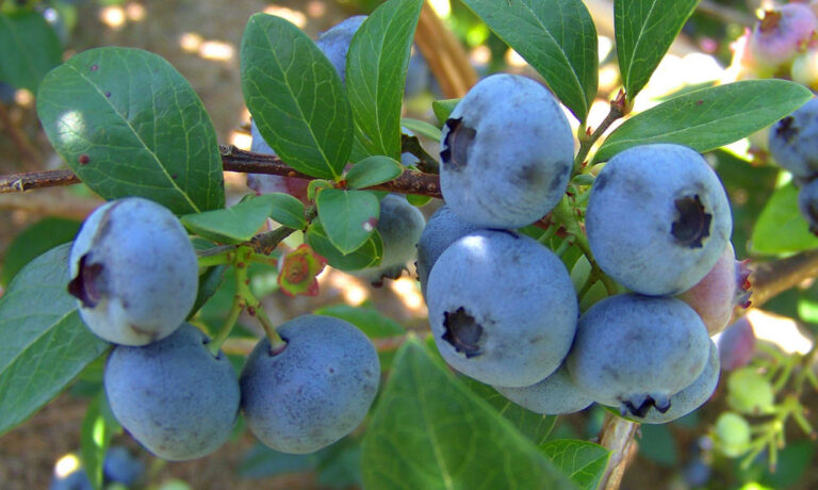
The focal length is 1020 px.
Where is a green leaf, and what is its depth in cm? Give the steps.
Pixel: (708, 116)
Edges: (593, 157), (808, 91)
Apparent span = √((808 − 593)² + (157 − 91)²) = 225 px
True span ≈ 2.6 cm
Distance from the camera = focal length × true span / apparent span = 1020 × 2.6 / 225 = 11.8 cm
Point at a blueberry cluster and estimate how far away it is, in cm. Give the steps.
Pixel: (536, 289)
Edges: (443, 145), (712, 388)
Apparent span = √((712 − 443)² + (388 − 145)²) = 363 px
True span ≈ 3.7 cm
Distance from the camera = focal length × true span / apparent span = 1020 × 3.7 / 363 = 10.4 cm
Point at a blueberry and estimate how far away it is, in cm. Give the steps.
Pixel: (502, 308)
Edges: (459, 239), (544, 377)
Apparent span = √((544 − 459)² + (377 − 239)²) = 162 px
True span ≈ 1.6 cm
Distance from the camera = focal length × true span / apparent span = 1020 × 1.6 / 162 = 10.1 cm
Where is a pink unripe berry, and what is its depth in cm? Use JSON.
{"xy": [720, 292], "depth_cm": 11.4}
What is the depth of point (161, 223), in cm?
10.2
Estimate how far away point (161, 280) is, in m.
0.10
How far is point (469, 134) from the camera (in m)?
0.10
